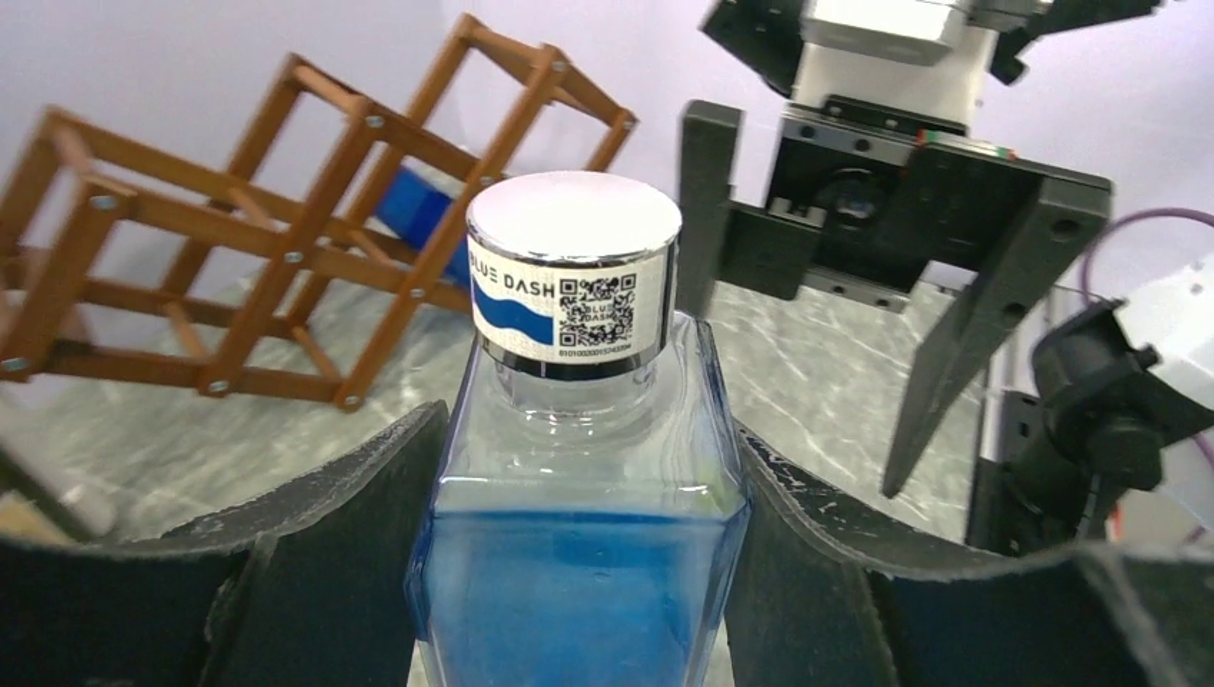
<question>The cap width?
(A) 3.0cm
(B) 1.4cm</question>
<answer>(A) 3.0cm</answer>
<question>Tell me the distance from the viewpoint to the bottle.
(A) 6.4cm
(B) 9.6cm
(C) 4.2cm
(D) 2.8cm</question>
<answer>(B) 9.6cm</answer>
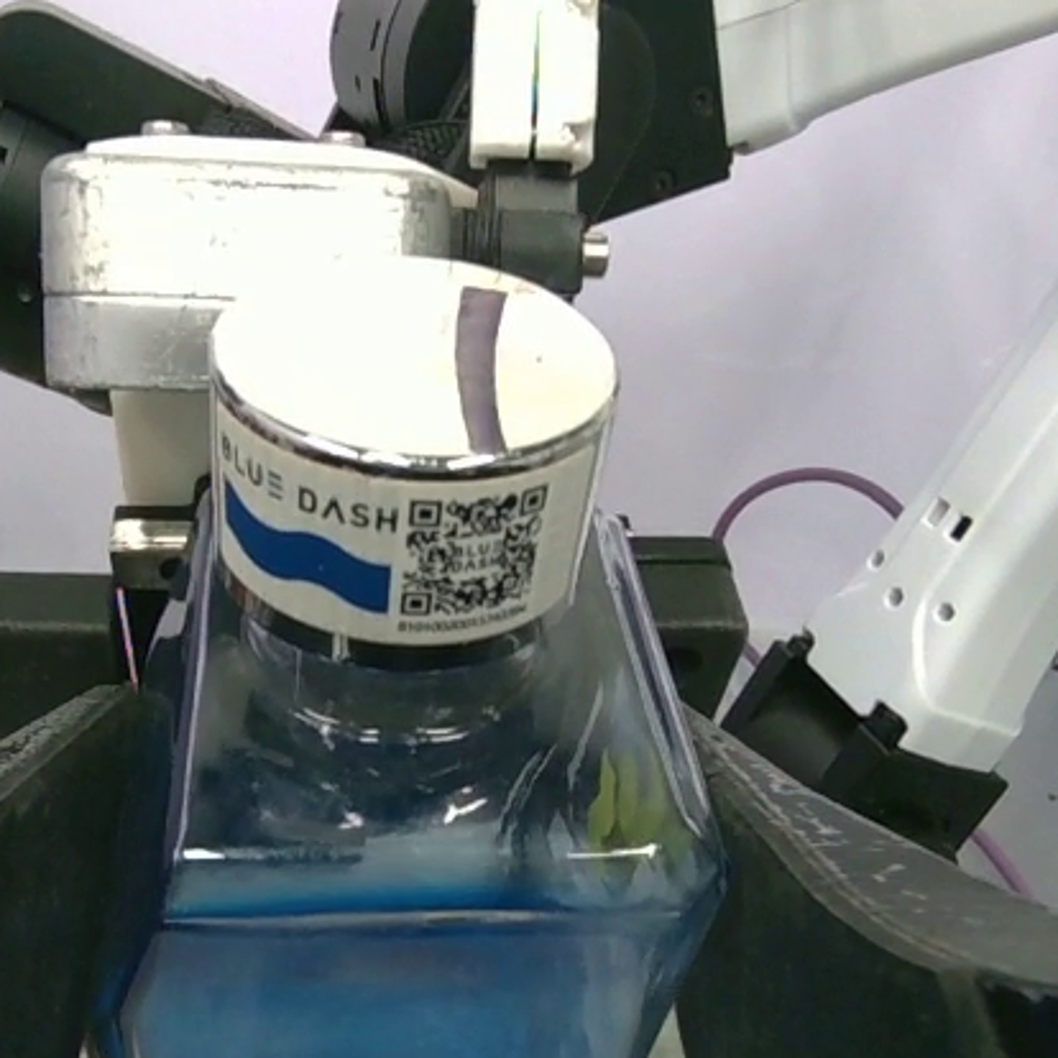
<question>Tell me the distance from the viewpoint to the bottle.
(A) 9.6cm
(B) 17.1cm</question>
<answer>(A) 9.6cm</answer>
